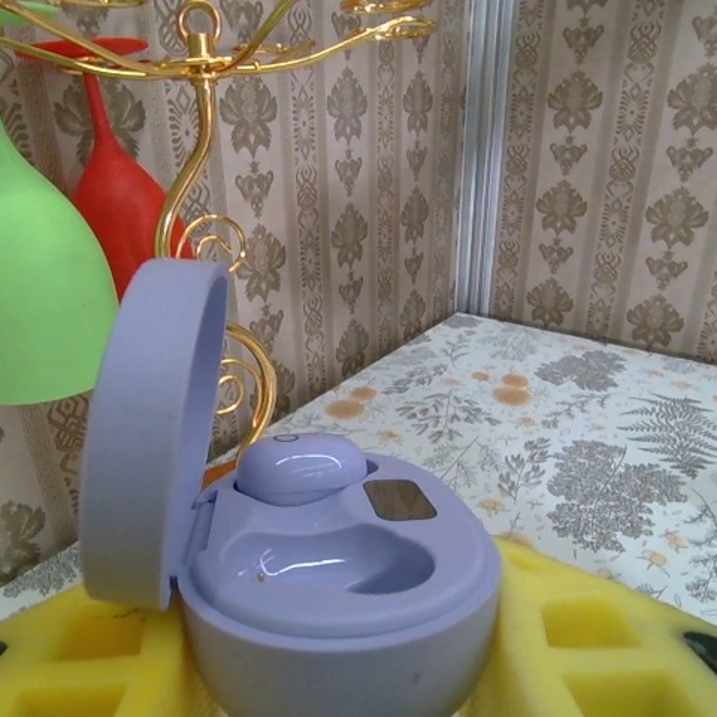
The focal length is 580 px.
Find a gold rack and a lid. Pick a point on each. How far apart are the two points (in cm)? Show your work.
Gold rack: at (202, 67), depth ≈ 27.8 cm
Lid: at (156, 392), depth ≈ 5.2 cm
Offset across the image ≈ 15.0 cm
Depth offset = 27.8 - 5.2 = 22.6 cm
Distance = √(offset across the image² + depth offset²) = √(15.0² + 22.6²) = 27.1 cm
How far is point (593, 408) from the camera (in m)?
0.60
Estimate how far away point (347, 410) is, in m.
0.62
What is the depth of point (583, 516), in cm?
45.0
